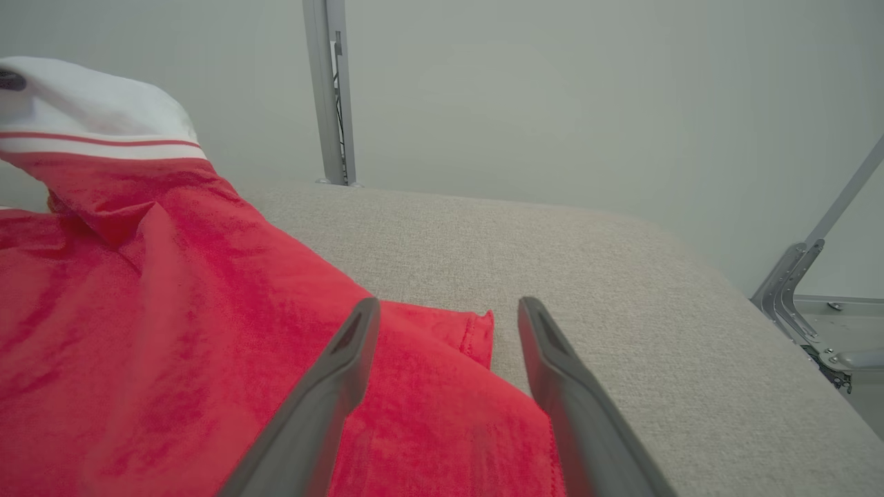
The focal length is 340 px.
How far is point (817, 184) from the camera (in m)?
0.648
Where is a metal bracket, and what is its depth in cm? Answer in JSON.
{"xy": [787, 290], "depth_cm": 76.6}
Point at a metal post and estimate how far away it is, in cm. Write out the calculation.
Position in the image: (328, 90)
Opposite edges: (313, 93), (350, 91)
Span in pixels = sqrt((350 - 313)^2 + (93 - 91)^2) = 37 px
Actual span: about 7.1 cm
Distance from the camera = focal length * actual span / span in pixels = 340 * 7.1 / 37 = 65.2 cm
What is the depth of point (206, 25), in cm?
56.7
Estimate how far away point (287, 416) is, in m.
0.065
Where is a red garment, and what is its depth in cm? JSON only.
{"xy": [173, 311], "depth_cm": 18.2}
